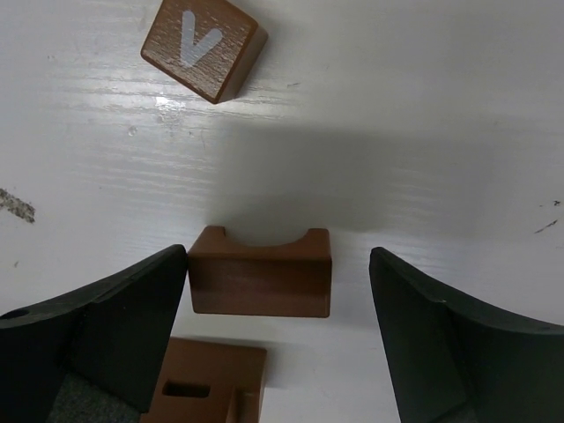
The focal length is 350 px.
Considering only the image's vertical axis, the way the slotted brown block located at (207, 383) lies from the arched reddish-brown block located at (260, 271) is down.
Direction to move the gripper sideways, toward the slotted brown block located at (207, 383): left.
